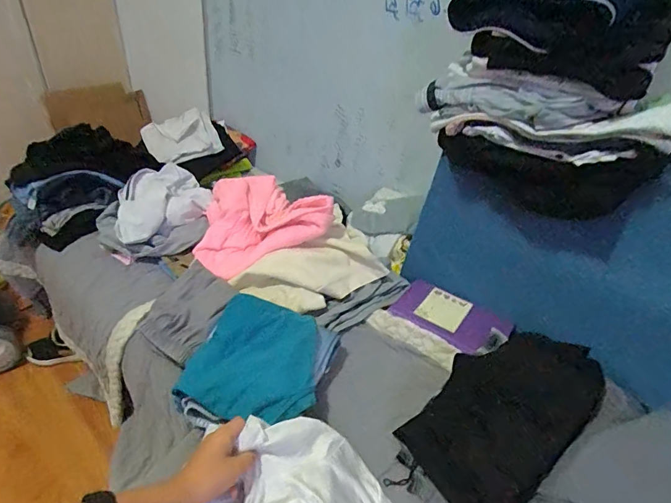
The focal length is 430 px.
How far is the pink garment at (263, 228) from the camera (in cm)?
90.9
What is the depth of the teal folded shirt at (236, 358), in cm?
62.9
